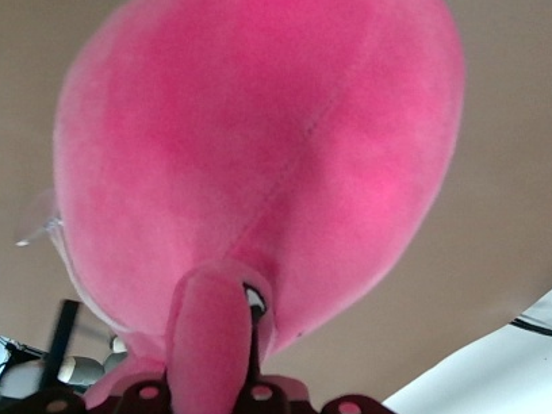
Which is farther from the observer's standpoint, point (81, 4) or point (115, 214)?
point (81, 4)

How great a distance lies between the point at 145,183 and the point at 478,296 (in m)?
0.74

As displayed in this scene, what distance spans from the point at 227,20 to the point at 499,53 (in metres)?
0.41

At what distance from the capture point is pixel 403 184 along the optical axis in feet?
0.55

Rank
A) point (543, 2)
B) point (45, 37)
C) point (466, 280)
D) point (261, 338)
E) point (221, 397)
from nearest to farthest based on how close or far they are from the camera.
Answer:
point (221, 397) → point (261, 338) → point (543, 2) → point (45, 37) → point (466, 280)

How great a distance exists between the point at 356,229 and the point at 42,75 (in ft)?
1.93

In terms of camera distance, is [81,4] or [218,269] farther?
[81,4]

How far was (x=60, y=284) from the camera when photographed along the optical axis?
1032 millimetres

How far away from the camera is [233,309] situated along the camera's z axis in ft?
0.42

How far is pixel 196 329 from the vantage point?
122 millimetres

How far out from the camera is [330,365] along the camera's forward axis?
3.468ft

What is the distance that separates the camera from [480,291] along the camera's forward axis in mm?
788

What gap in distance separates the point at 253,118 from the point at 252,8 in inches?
1.75

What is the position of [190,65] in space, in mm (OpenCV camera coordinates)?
(-28, -46, 166)

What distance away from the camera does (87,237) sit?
0.16m

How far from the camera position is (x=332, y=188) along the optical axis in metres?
0.16

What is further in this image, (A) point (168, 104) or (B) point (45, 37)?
(B) point (45, 37)

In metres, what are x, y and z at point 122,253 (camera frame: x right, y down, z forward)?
(-0.046, 0.014, 0.155)

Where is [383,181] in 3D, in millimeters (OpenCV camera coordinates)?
(33, -8, 165)

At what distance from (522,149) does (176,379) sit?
1.857ft

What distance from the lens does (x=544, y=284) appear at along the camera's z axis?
2.463ft

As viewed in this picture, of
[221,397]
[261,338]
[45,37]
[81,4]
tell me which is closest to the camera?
[221,397]

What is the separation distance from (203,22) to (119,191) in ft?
0.21
